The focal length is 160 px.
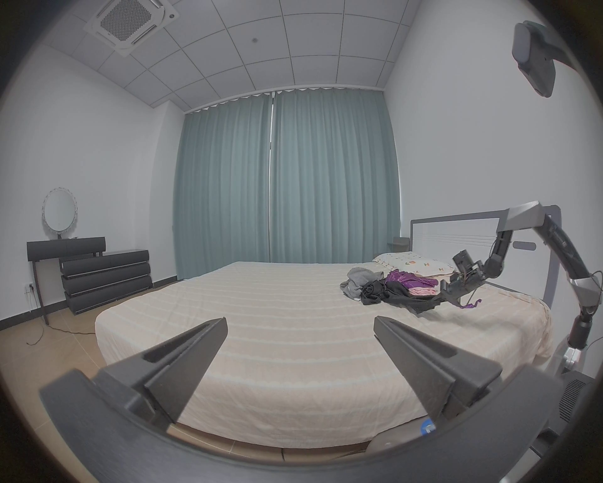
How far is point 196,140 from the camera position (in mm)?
2069

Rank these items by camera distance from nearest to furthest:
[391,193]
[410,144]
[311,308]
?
[311,308] → [410,144] → [391,193]

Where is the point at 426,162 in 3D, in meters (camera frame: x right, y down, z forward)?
(1.228, -0.775, 1.246)

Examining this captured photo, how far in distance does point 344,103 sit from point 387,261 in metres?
2.20

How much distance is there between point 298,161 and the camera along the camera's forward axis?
1.95 meters

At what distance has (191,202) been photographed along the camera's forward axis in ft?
6.96

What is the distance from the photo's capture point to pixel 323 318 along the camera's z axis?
58.1 cm

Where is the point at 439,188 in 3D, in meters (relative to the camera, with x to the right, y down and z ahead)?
(1.210, -0.465, 1.115)

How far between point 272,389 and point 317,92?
298.8cm

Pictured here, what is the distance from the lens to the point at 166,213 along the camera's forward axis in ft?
6.70

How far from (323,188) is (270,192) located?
0.66m

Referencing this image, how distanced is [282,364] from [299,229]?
1722 millimetres

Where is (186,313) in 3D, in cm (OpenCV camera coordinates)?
(-47.1, 29.7, 54.8)

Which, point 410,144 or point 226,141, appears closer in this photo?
point 410,144

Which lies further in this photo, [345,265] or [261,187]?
[261,187]

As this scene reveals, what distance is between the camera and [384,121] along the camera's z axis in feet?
5.95

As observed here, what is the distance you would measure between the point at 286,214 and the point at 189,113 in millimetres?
2624

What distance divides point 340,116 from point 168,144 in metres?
2.63

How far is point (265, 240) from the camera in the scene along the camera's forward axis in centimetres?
204.4

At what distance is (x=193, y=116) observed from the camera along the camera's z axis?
205.3cm

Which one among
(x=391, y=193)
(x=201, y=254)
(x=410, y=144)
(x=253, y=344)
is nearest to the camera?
(x=253, y=344)

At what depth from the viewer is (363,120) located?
72.52 inches

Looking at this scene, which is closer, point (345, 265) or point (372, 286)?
point (372, 286)
